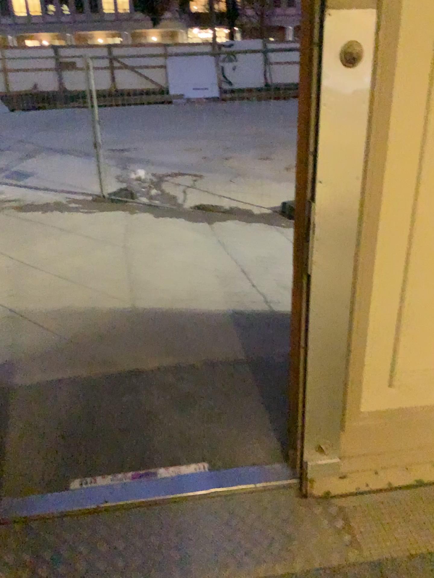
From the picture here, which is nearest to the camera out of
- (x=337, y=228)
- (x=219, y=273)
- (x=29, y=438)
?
(x=337, y=228)

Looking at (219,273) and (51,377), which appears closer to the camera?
(51,377)

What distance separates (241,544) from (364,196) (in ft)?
4.00

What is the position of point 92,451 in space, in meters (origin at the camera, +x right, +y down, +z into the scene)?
(-0.52, 0.71, 2.01)

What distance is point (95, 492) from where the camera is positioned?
5.90 ft

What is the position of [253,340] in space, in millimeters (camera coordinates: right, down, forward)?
(218, 342, 2812)

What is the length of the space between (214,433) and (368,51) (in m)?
1.57

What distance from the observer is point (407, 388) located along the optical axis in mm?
1686

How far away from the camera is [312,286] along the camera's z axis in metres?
1.45

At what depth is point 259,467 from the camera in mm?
1890

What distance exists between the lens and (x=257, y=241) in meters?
4.64

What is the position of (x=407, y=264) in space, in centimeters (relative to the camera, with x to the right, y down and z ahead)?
(59, -6, 148)

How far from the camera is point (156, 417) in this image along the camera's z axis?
220 cm

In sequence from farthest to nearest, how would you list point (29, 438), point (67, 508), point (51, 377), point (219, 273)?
point (219, 273) → point (51, 377) → point (29, 438) → point (67, 508)

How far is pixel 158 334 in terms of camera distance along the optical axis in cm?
296

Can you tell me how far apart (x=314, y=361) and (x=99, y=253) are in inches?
135

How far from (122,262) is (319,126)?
3282 millimetres

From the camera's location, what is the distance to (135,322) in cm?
314

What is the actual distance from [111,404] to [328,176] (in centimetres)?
156

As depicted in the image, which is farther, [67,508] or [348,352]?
[67,508]

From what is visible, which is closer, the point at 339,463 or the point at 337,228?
the point at 337,228

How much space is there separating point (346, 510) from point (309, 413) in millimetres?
410

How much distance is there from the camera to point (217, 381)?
245cm
